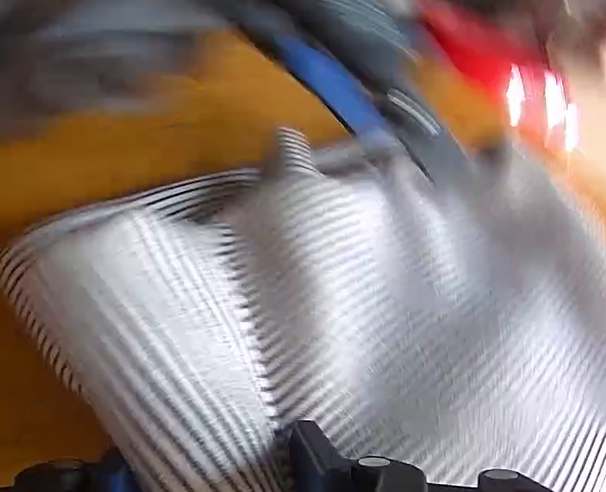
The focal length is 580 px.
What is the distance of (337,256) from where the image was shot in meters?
0.20

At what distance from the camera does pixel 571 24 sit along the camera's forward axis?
835 mm

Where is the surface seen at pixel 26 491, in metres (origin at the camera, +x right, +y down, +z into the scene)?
(-0.042, 0.038, 0.076)

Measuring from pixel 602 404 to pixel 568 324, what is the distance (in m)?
0.04

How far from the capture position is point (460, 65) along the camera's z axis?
640 mm

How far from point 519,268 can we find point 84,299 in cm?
19.7

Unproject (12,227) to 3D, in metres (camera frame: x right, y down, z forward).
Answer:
(-0.124, -0.010, 0.229)

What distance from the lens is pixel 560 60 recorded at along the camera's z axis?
863mm

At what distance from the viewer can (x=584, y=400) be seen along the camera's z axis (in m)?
0.21

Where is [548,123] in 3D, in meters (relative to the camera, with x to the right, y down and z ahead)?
(0.317, -0.160, 0.691)

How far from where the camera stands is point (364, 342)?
0.18 metres

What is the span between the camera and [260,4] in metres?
0.15

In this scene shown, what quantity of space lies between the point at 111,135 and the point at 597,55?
2.592ft

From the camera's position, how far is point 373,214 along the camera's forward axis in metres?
0.23

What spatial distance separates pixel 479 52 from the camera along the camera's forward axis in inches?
24.92
